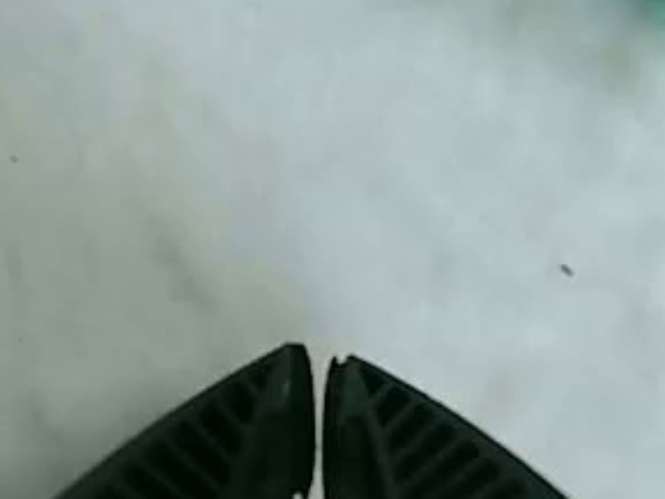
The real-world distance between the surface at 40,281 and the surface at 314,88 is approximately 5.4cm.
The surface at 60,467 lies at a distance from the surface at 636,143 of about 11.0cm.
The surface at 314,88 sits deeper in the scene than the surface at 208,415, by 5.0cm.
